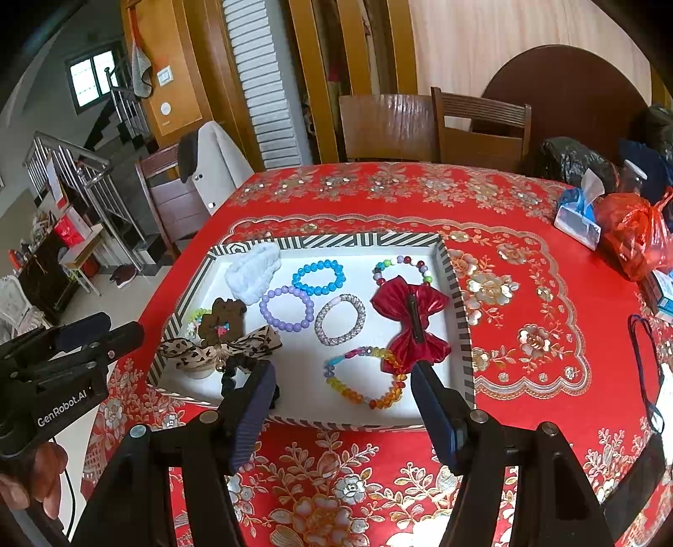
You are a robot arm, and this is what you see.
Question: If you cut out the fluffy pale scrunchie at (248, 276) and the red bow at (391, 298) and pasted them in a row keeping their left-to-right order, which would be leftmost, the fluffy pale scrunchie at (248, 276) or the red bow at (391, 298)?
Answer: The fluffy pale scrunchie

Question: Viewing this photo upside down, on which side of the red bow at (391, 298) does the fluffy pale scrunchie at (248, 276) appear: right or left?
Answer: Right

